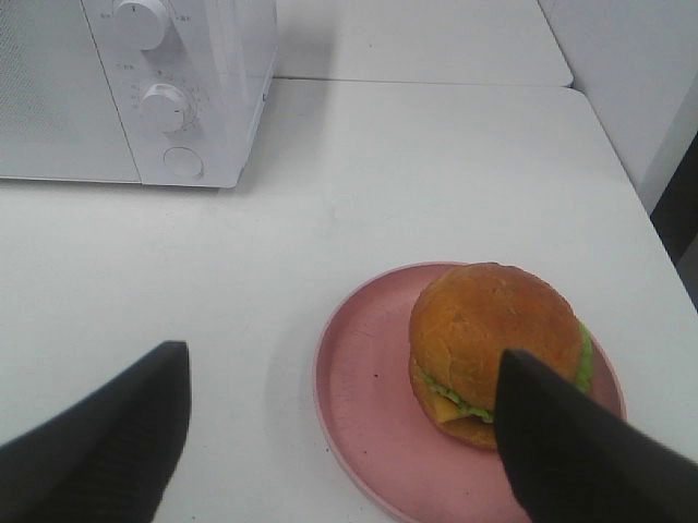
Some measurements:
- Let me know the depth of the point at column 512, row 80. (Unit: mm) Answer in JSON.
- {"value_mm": 704}
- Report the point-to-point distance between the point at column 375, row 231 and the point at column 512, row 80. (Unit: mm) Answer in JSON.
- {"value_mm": 334}
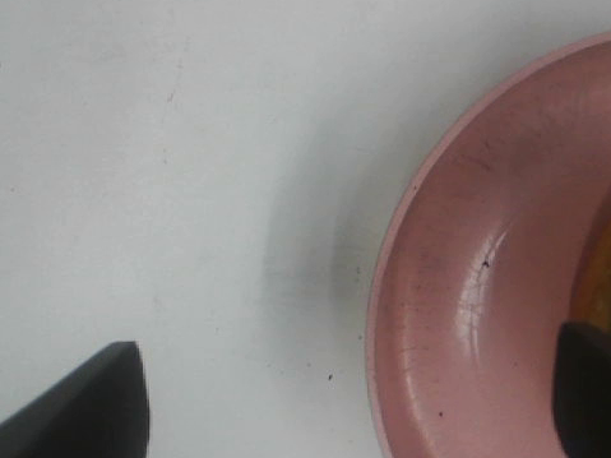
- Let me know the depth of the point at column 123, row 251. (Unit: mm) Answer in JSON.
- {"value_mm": 222}
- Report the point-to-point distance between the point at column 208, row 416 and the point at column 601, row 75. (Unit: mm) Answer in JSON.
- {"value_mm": 177}
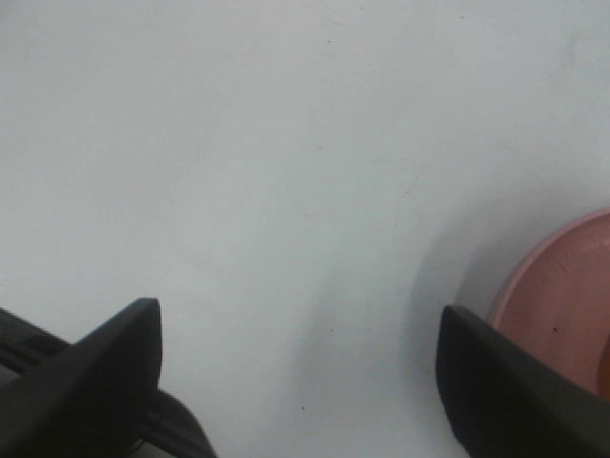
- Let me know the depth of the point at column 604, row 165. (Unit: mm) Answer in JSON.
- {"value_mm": 289}
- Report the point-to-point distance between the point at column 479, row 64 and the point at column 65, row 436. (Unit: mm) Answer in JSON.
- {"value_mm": 298}
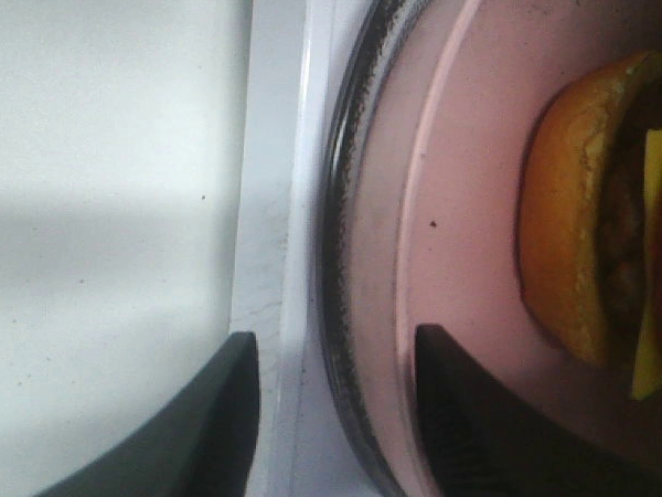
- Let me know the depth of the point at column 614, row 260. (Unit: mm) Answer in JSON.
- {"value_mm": 159}
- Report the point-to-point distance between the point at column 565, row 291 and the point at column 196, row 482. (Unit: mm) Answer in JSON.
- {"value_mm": 129}
